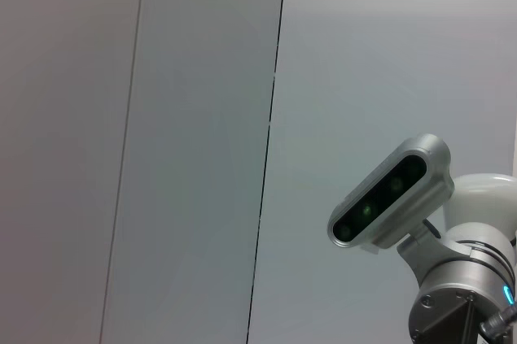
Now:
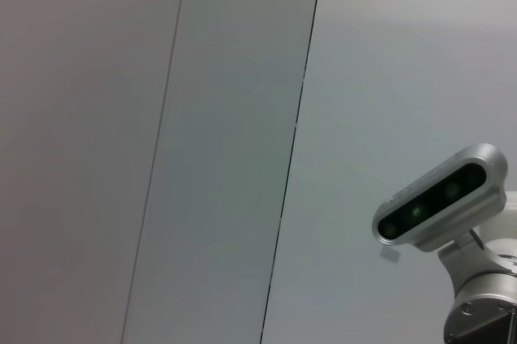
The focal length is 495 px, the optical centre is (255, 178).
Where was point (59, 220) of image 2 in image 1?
[23, 237]
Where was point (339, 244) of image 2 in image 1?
[319, 241]
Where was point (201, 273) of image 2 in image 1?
[180, 280]
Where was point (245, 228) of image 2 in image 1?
[223, 232]
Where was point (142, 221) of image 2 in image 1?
[113, 232]
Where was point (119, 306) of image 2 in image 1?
[94, 320]
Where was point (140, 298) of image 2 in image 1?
[117, 311]
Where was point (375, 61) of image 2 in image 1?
[345, 55]
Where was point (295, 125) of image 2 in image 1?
[269, 123]
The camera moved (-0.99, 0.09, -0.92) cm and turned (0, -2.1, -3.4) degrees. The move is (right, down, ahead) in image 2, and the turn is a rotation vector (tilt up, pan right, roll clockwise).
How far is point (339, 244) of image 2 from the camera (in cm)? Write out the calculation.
Match in image 1: (319, 241)
Lens distortion: small
Without the rotation = (319, 241) rotated by (0, 2.1, 3.4) degrees = (334, 246)
Shift in x = 334 − 339 = -5 px, too small to triangulate
Estimated depth ≈ 84.0 cm
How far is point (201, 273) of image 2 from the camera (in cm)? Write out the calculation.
Match in image 1: (180, 280)
Lens distortion: small
Without the rotation = (180, 280) rotated by (0, 2.1, 3.4) degrees = (193, 275)
Shift in x = 193 − 201 = -8 px, too small to triangulate
Estimated depth ≈ 64.6 cm
